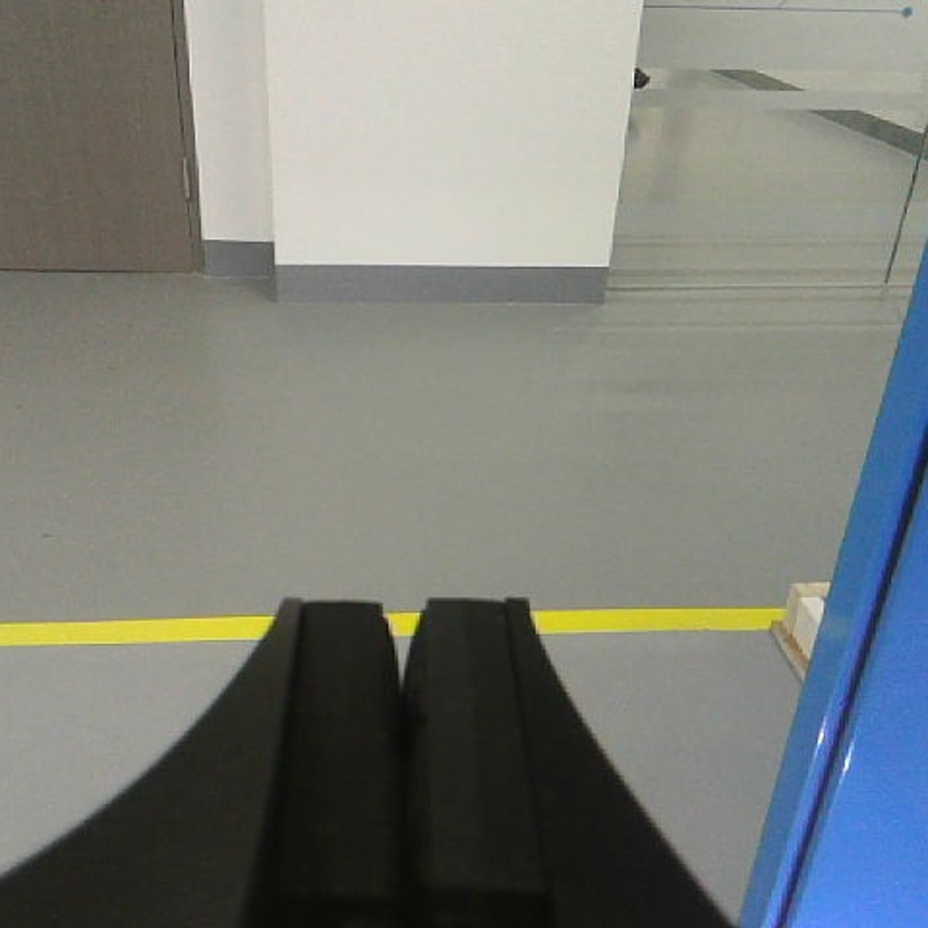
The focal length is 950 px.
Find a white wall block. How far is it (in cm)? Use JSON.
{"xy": [449, 136], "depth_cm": 259.3}
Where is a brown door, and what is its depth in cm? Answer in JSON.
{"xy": [26, 126], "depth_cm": 278.9}
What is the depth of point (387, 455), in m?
1.990
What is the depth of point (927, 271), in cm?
51.7
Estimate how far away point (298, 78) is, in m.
2.514
